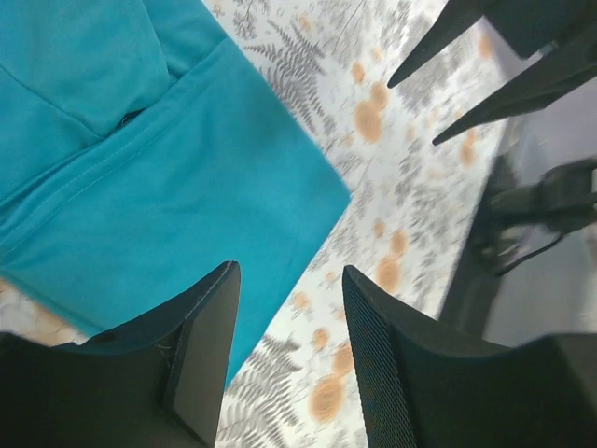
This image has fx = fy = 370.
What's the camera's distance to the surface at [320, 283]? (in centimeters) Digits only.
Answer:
34.6
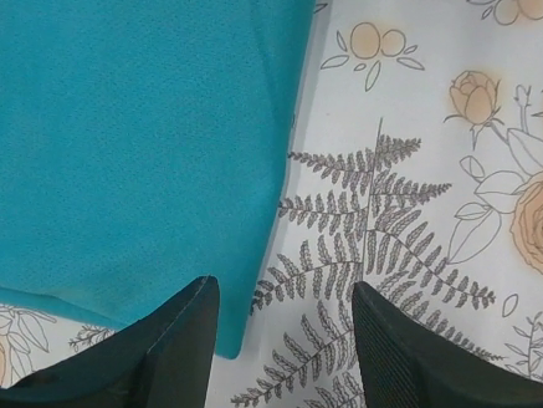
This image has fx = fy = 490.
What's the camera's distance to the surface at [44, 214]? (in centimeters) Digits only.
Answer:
17.8
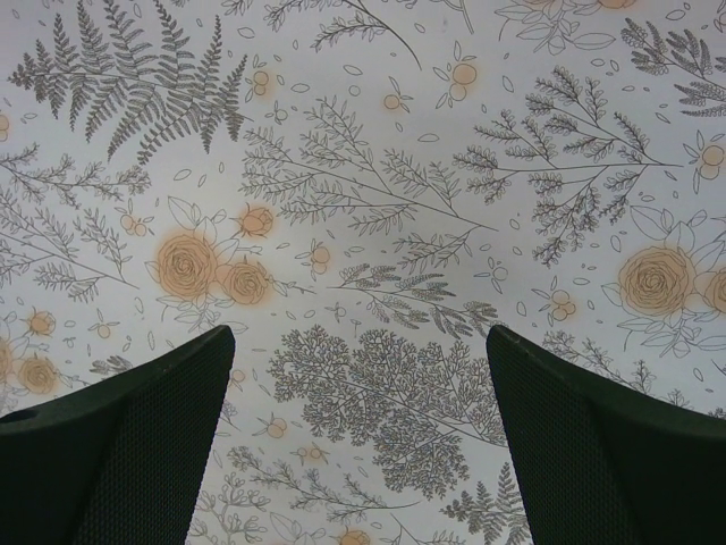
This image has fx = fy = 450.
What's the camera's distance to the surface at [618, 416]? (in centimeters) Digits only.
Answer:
7.6
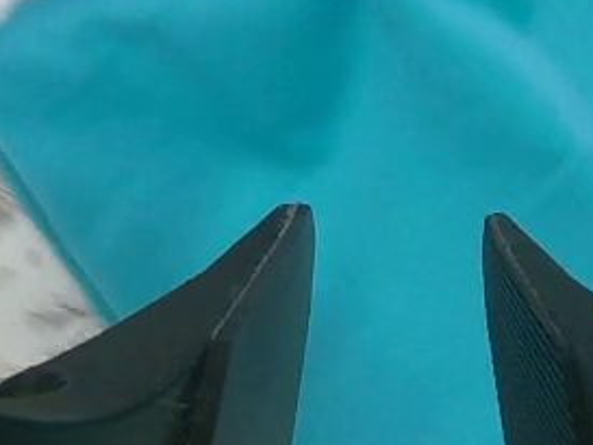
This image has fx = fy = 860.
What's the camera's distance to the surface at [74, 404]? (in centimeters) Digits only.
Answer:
7.1
